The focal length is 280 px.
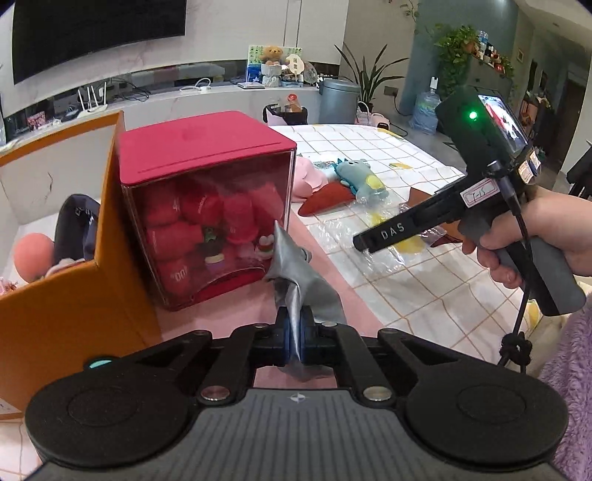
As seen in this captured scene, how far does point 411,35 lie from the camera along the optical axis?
5.834 feet

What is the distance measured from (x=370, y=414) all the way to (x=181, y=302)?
0.19 meters

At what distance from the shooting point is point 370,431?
0.160 feet

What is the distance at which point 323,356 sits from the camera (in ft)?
0.31

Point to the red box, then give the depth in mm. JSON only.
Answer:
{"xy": [200, 148], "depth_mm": 166}

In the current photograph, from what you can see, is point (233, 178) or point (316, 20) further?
point (316, 20)

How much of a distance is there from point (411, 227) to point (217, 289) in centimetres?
16.1

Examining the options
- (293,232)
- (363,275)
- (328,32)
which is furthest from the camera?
(328,32)

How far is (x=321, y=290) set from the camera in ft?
0.49

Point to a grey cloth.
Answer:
(296, 270)

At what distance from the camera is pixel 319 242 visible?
287 millimetres

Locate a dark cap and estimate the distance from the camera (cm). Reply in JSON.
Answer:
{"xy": [76, 229], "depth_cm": 19.0}

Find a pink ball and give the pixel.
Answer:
(33, 255)

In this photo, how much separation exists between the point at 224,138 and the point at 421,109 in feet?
8.57

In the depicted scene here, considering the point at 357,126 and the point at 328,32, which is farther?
the point at 328,32

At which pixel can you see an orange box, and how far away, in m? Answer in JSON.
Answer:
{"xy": [70, 296], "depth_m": 0.080}

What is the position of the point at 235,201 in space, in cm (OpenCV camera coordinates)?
(-4.3, -3.1, 18.7)

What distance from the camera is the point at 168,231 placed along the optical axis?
0.561ft

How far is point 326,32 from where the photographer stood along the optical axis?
1573 mm

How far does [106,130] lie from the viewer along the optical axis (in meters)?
0.26

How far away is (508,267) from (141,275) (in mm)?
287

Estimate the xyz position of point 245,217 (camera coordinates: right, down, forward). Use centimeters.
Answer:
(-3.8, -2.1, 20.0)
